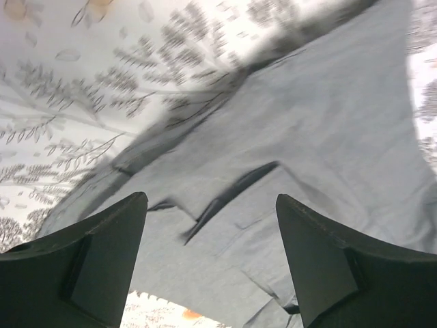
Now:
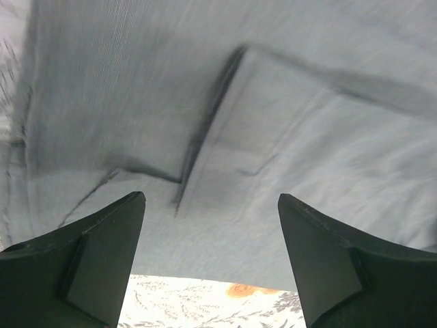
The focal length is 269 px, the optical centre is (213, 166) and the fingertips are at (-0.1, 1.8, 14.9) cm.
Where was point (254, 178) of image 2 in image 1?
[241, 231]
